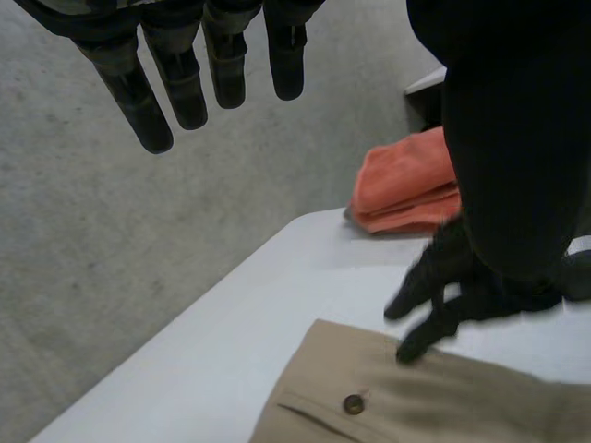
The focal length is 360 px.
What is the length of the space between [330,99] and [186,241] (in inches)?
27.78

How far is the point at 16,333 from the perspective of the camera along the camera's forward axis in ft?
1.67

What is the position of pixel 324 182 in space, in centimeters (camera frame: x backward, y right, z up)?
(-110.9, 8.6, 12.9)

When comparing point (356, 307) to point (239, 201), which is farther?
point (239, 201)

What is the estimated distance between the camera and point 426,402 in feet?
1.00

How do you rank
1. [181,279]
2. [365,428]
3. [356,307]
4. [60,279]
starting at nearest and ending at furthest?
1. [365,428]
2. [356,307]
3. [60,279]
4. [181,279]

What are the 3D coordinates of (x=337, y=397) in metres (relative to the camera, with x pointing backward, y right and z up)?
(-0.345, 0.039, -0.165)

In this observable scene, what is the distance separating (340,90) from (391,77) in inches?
17.64

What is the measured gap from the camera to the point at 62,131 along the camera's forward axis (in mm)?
578

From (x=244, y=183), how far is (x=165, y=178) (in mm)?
203

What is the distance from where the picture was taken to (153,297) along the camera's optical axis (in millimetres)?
665

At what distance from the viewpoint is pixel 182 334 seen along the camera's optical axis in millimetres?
615

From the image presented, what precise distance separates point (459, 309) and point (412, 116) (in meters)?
1.61

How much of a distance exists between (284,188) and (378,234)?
1.244 feet

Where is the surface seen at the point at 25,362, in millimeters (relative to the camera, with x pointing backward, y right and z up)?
(-513, -387, -197)

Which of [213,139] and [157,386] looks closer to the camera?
[157,386]

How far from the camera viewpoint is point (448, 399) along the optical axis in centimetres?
30.0

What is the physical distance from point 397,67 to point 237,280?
52.01 inches

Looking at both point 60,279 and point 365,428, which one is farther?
point 60,279

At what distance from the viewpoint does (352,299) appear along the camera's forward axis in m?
0.50

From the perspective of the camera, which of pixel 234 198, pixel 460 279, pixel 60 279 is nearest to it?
pixel 460 279

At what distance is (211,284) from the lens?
0.76 meters

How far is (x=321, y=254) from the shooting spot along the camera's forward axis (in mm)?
682
